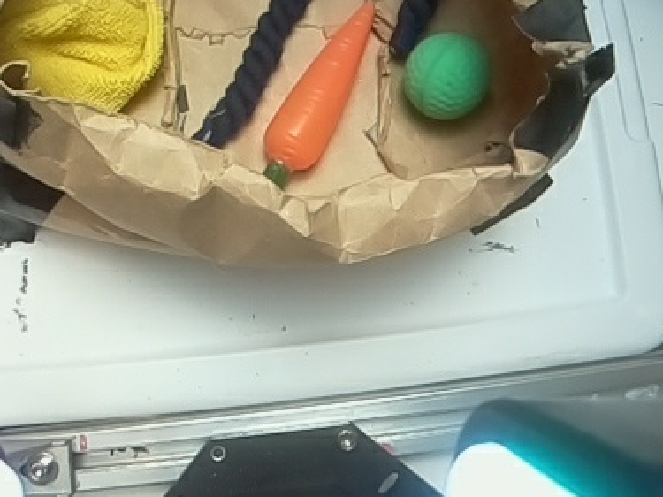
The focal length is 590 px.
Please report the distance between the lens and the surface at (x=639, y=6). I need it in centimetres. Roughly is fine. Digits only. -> 34
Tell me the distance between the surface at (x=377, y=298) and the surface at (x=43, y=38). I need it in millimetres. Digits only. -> 212
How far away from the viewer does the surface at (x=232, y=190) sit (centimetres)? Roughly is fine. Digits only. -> 18
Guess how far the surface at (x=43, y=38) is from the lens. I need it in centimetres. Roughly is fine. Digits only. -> 26
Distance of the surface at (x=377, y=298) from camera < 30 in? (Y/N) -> Y
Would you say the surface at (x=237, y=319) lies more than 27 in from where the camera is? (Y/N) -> N
